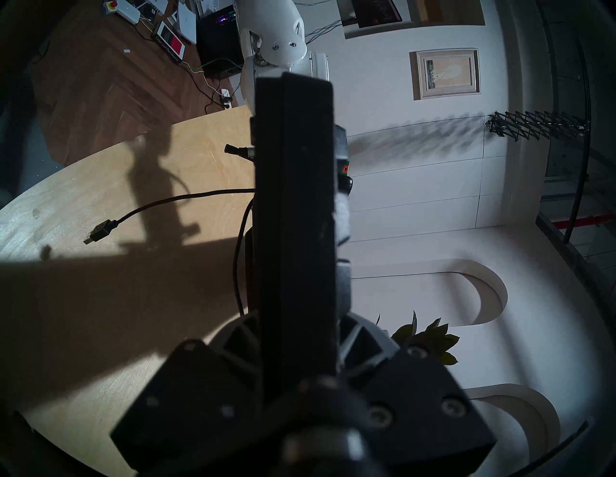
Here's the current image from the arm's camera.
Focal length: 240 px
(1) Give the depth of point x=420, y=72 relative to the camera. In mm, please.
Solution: Its depth is about 1710 mm.
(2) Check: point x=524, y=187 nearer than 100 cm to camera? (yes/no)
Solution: No.
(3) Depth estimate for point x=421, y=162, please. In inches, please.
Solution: It's roughly 84.2 in from the lens.
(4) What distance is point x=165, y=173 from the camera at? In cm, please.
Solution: Around 35.8 cm.
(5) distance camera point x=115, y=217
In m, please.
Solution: The depth is 0.271 m.
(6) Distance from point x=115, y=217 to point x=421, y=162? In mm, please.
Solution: My estimate is 2408 mm.
